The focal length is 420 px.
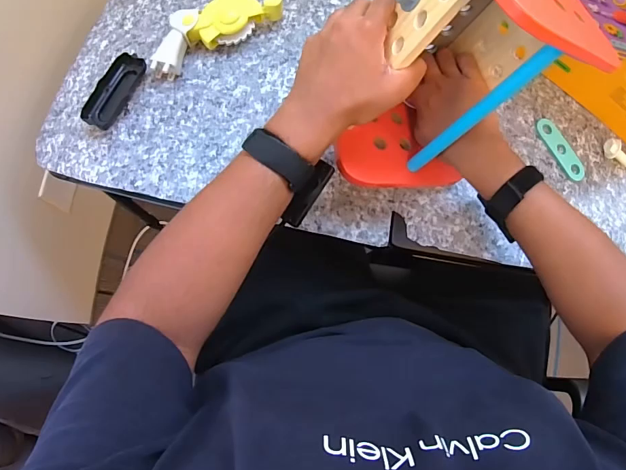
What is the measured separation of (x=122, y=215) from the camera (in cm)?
96.9

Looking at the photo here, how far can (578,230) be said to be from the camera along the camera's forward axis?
0.325m

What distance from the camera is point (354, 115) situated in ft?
1.131

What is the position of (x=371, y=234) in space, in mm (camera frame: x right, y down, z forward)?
(66, 0, 466)

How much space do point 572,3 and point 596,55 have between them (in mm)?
71

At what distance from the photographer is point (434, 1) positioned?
282 millimetres

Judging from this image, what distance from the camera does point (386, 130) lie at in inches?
17.17

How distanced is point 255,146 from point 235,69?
230mm

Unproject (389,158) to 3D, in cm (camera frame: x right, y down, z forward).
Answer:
(8.0, -8.0, 42.8)

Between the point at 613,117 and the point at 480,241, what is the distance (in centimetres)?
30.4

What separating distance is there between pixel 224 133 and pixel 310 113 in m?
0.186

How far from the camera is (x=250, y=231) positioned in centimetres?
33.8

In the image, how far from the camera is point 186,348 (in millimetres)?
332

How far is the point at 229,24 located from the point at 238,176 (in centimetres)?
27.2

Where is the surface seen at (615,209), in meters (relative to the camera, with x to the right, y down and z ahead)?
(0.426, -0.024, 0.478)

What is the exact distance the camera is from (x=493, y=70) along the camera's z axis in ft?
1.279

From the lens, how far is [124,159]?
0.476 m

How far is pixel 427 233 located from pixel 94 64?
0.507m
